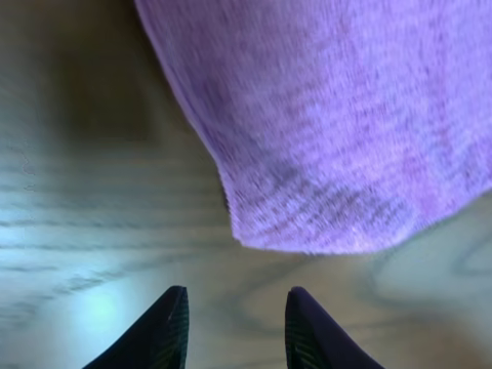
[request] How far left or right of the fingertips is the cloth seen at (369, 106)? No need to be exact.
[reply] right by 3 in
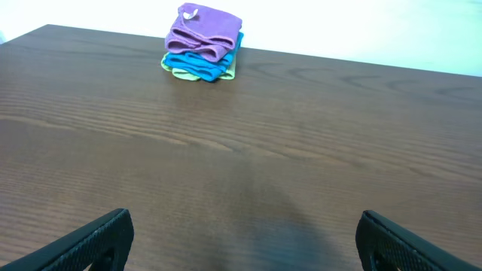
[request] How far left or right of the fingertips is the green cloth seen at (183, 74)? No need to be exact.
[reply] left by 4 in
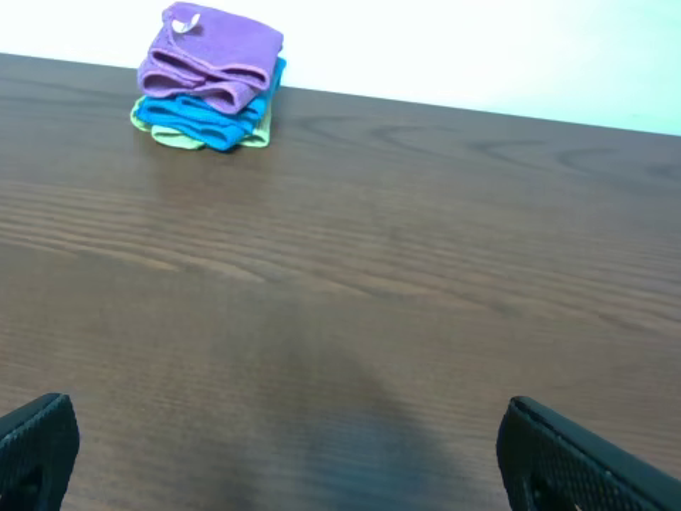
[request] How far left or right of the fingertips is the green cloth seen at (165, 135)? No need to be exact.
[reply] left by 5 in
